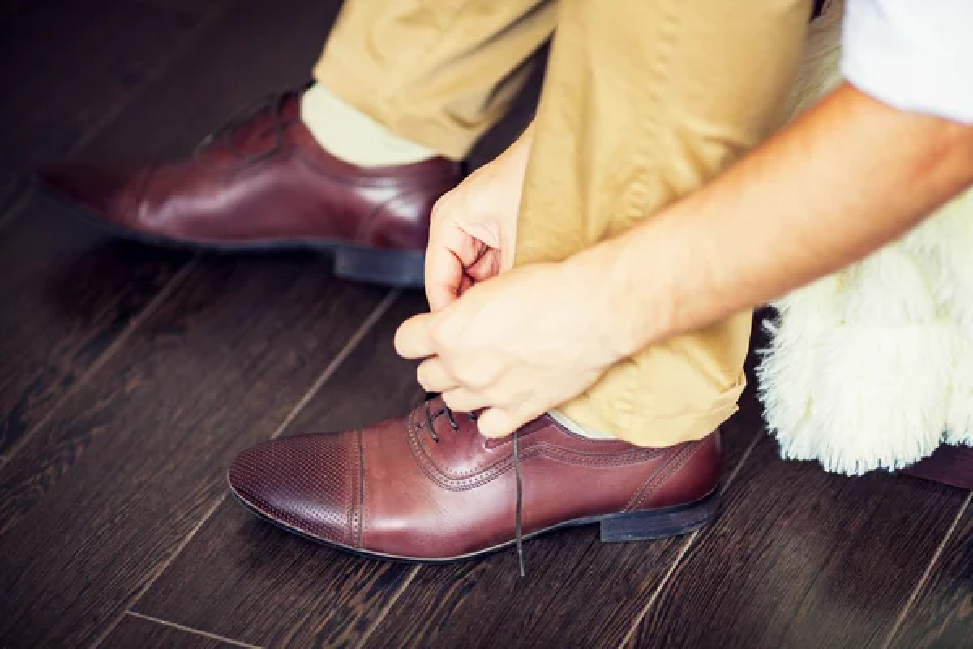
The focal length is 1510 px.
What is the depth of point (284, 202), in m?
1.11
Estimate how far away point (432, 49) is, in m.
1.01
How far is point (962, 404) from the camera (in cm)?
87.9
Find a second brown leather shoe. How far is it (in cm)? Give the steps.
Pixel: (472, 487)
Endpoints: (234, 487), (715, 487)
Apparent size = 715 - 234 = 481 px
Actual size ≈ 29.0 cm
Distance from the camera = focal length · actual size / apparent size = 1510 · 29.0 / 481 = 91.0 cm
